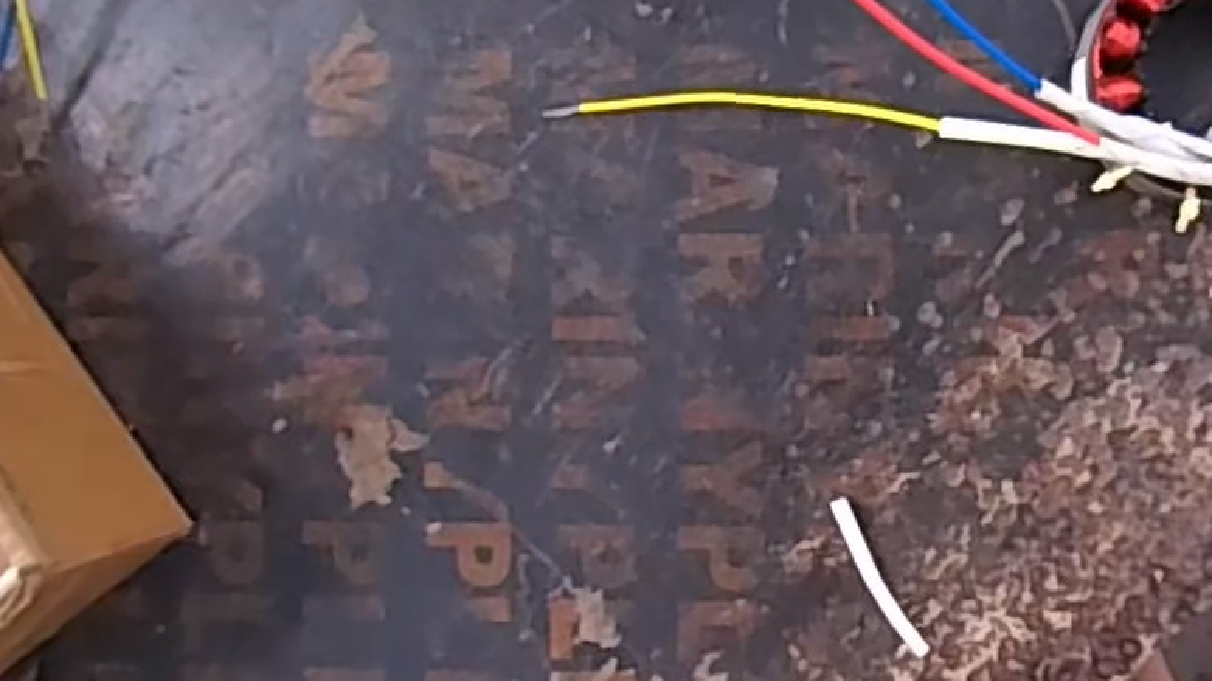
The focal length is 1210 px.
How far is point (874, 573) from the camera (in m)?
0.430
